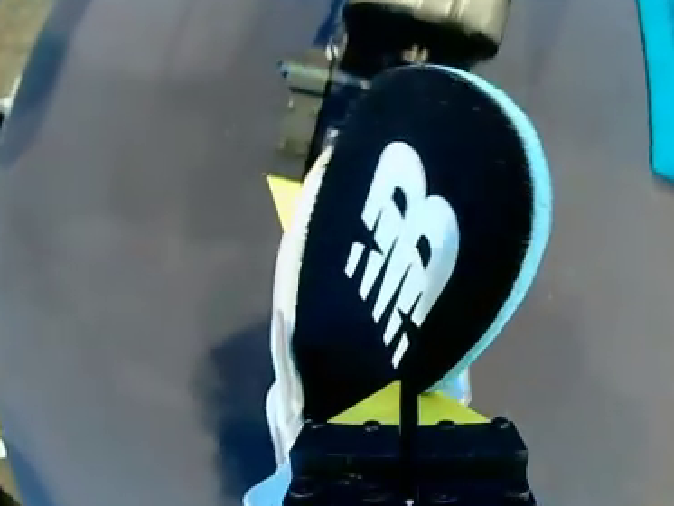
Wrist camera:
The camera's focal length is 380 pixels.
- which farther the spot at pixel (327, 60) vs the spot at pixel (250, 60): The spot at pixel (250, 60).
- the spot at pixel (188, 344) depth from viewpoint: 26.4 cm.
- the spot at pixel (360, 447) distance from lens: 7.9 cm.
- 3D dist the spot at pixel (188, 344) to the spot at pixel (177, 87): 19.4 cm.
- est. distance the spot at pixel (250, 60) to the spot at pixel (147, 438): 31.2 cm.
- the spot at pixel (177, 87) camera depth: 26.3 cm.
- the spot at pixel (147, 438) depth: 26.5 cm.
